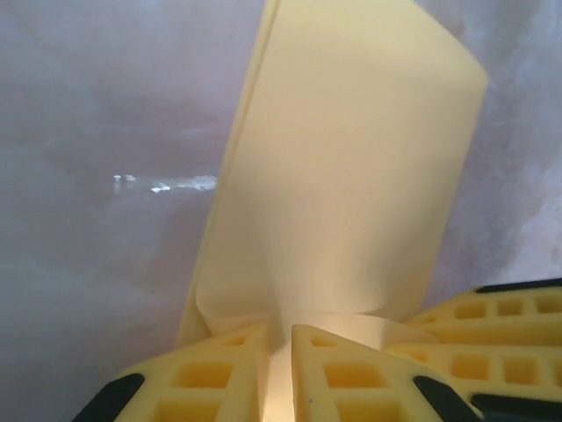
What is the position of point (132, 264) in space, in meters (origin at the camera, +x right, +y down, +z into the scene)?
(-0.030, 0.010, 0.072)

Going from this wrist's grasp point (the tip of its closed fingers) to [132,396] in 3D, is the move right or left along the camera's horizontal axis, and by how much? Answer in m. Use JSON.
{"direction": "left", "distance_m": 0.025}

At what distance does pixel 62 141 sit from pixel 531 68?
195 mm

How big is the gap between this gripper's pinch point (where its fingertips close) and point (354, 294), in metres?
0.03

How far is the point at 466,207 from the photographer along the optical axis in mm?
145

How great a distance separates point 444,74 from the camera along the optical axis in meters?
0.12

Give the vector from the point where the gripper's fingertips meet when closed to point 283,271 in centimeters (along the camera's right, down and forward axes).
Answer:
(0.1, -1.9, 0.1)

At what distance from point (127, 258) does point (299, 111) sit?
0.06m

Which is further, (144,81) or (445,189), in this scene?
(445,189)

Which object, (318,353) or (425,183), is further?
(425,183)

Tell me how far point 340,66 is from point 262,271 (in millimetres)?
60

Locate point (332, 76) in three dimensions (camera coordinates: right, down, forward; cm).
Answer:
(1.6, -3.8, 9.4)

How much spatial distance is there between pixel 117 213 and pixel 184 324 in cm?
3.0

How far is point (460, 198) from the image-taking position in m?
0.14

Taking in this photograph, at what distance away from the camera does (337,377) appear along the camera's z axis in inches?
2.79

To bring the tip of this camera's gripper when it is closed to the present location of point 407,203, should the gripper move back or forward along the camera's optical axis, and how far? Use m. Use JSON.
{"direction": "forward", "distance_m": 0.027}

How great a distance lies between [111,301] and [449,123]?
0.13 meters

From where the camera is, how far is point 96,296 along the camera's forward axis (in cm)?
6.9

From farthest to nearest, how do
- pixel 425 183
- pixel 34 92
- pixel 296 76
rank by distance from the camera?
pixel 425 183, pixel 296 76, pixel 34 92

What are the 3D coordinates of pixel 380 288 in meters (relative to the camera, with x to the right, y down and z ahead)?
(0.037, 0.026, 0.120)

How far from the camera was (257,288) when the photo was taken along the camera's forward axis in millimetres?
91

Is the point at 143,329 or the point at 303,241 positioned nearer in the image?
the point at 143,329

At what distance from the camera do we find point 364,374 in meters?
0.07

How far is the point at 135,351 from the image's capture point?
0.246 feet

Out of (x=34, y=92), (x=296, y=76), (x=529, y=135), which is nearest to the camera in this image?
(x=34, y=92)

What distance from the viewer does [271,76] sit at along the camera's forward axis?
84 mm

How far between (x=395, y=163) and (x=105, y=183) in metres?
0.09
